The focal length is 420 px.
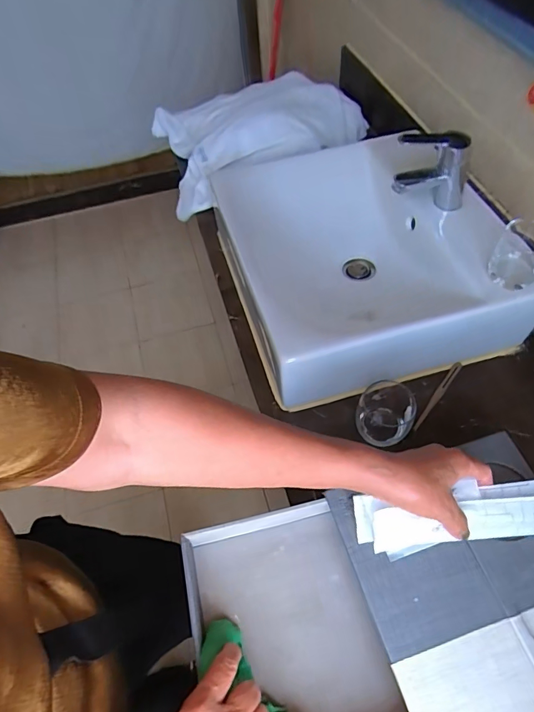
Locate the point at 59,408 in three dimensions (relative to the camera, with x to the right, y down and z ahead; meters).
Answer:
(-0.125, 0.033, 0.258)

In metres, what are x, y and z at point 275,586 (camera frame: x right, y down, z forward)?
(0.009, 0.257, 0.448)

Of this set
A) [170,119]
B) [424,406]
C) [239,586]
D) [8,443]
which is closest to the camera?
[8,443]

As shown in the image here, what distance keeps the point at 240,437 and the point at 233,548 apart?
20.7 centimetres

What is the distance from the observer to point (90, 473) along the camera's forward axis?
11.66 inches

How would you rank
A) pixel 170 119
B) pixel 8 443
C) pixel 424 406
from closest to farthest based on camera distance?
1. pixel 8 443
2. pixel 424 406
3. pixel 170 119

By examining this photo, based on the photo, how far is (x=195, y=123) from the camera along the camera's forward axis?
3.452ft

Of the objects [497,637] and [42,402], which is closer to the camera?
[42,402]

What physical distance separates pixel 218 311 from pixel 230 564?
1.279 m

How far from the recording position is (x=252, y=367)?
0.748 m

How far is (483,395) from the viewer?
654 millimetres

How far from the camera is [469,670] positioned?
351mm

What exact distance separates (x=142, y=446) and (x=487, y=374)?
582mm

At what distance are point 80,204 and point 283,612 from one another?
6.788 feet

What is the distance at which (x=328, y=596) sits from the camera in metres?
0.437

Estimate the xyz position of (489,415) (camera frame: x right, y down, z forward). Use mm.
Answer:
(345, 93, 634)

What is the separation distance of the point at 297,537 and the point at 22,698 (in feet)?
0.998

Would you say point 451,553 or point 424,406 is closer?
point 451,553

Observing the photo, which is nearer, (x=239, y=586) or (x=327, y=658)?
(x=327, y=658)

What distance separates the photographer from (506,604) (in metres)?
0.374

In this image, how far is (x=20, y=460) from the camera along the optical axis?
243 millimetres

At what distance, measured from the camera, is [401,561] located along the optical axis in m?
0.405

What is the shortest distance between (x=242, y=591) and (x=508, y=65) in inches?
35.05
